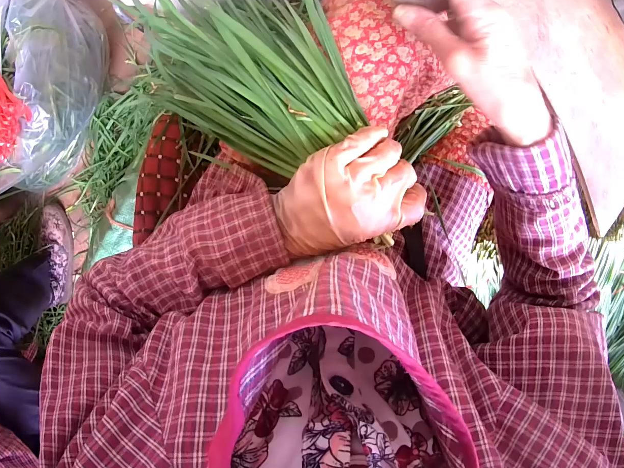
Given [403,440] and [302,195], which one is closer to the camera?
[403,440]

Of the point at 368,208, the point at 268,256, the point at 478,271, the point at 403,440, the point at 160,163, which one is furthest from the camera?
the point at 478,271

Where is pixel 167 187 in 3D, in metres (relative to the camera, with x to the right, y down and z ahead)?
(-0.192, -0.064, 0.382)

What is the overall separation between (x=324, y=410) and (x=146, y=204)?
35.8 cm

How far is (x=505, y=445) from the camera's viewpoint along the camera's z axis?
0.133m

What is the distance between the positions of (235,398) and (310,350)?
91 mm

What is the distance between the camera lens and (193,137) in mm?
379

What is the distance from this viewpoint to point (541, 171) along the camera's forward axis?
16.1cm

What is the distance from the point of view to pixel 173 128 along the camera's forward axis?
368mm

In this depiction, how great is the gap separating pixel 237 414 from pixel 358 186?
15.9cm

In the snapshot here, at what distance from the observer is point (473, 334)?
0.289 m

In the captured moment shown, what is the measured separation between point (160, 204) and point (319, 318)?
35.2 cm

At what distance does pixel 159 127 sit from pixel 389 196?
1.055ft

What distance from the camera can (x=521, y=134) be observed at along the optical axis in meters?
0.156

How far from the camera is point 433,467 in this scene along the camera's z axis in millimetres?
118

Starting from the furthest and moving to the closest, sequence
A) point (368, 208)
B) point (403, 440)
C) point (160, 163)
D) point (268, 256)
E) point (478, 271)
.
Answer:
point (478, 271), point (160, 163), point (268, 256), point (368, 208), point (403, 440)

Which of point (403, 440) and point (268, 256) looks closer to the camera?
point (403, 440)

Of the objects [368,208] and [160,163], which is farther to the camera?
[160,163]

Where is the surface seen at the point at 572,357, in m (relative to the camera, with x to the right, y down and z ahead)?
(0.191, 0.087, 0.155)

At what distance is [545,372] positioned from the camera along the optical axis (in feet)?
0.545

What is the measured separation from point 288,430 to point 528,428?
0.473 ft

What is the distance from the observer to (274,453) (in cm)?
12.1

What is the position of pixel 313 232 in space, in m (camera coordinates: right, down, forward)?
(0.001, -0.001, 0.237)
